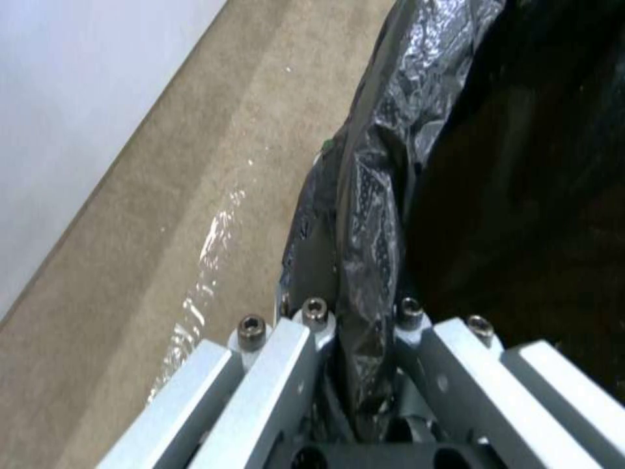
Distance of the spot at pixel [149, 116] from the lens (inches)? 24.3 inches
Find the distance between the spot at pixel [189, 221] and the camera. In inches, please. 22.0 inches
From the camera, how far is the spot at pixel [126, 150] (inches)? 22.6 inches
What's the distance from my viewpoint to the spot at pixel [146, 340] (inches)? 18.4 inches
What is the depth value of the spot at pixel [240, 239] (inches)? 22.4 inches
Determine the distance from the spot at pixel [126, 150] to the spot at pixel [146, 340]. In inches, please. 10.7 inches
